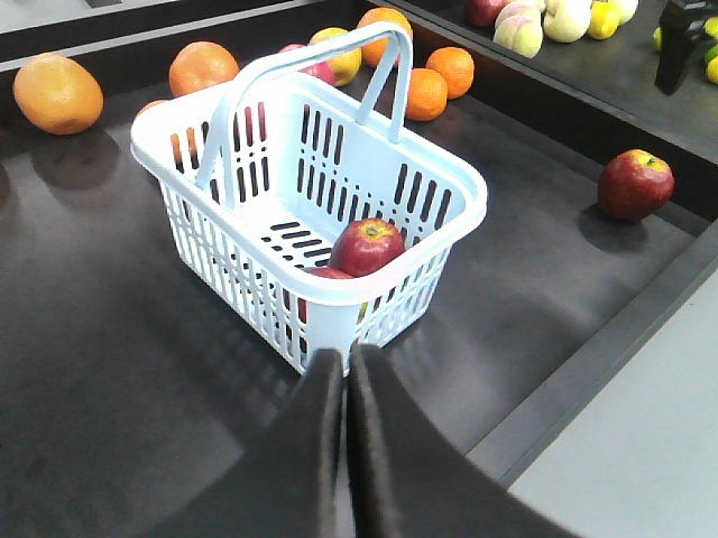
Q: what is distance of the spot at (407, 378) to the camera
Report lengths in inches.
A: Approximately 18.7 inches
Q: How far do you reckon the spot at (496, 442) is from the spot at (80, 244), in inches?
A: Approximately 17.2 inches
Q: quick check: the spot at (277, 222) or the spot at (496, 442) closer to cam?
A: The spot at (496, 442)
